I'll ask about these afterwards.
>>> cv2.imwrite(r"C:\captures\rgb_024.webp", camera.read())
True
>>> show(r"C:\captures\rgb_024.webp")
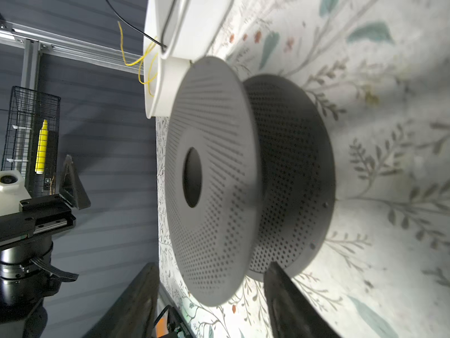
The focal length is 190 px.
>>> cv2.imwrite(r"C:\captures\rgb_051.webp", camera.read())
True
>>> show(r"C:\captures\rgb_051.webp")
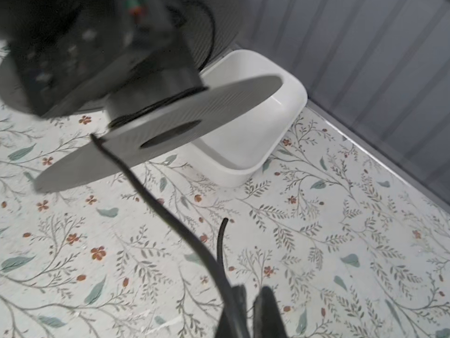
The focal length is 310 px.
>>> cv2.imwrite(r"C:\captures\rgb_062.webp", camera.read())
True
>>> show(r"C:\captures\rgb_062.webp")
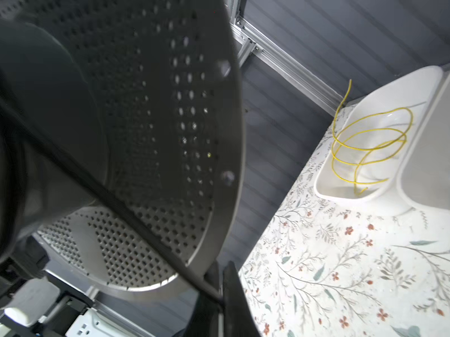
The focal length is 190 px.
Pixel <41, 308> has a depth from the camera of 339 mm.
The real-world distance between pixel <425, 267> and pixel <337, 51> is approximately 499 mm.
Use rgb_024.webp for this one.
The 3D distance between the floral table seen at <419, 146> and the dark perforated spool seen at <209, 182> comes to 117 mm.
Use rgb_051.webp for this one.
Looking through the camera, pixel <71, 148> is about 474 mm away.
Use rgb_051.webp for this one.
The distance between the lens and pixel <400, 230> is 515 mm.
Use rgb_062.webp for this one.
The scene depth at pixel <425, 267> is 230 mm.
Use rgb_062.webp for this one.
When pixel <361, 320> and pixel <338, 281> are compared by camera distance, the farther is pixel <338, 281>.
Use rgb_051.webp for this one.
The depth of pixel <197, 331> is 393 mm.
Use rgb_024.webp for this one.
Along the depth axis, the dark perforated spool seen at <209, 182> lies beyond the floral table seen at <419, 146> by 46 mm.
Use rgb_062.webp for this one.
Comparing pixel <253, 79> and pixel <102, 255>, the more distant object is pixel <253, 79>.
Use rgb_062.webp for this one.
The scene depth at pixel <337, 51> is 510 mm.
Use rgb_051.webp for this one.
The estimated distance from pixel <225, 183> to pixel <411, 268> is 313 mm.
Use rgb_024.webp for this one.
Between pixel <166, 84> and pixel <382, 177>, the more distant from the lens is pixel <166, 84>.
